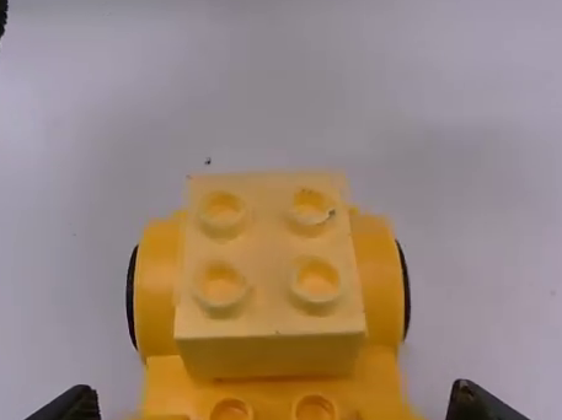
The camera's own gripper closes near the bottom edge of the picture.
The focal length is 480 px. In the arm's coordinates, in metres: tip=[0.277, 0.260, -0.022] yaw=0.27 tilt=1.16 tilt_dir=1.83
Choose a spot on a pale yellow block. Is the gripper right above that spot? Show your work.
Pale yellow block: at (269, 265)
Where the gripper would land: (271, 409)
Gap right in the image: about 0.000 m
Gap up in the image: about 0.018 m
Image right, in the arm's axes = (cos(yaw), sin(yaw)) = (cos(0.27), sin(0.27)) = (0.964, 0.267)
Image up, in the arm's axes = (-sin(yaw), cos(yaw)) = (-0.267, 0.964)
Move = gap right * image right + gap up * image up = 0.000 * (0.964, 0.267) + 0.018 * (-0.267, 0.964) = (-0.005, 0.017) m
New position = tip + move = (0.277, 0.260) + (-0.005, 0.017) = (0.272, 0.277) m
Distance to move = sqrt((-0.005)^2 + 0.017^2) = 0.018 m
Lined up (within 0.02 m)? 0.018 < 0.02, so yes
